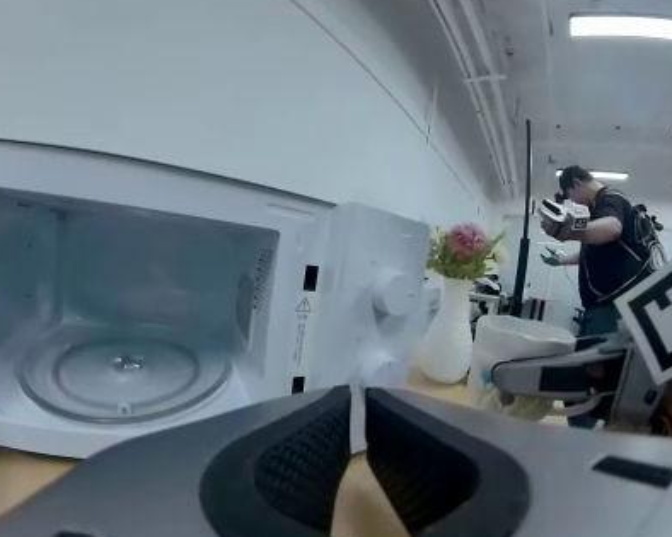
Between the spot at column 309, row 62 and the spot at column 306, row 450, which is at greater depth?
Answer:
The spot at column 309, row 62
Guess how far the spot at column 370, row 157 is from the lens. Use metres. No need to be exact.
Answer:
1.5 meters
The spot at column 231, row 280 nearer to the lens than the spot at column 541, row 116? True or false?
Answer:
True
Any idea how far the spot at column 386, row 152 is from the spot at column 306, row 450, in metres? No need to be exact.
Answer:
1.8 meters
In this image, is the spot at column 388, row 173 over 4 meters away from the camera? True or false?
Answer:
False
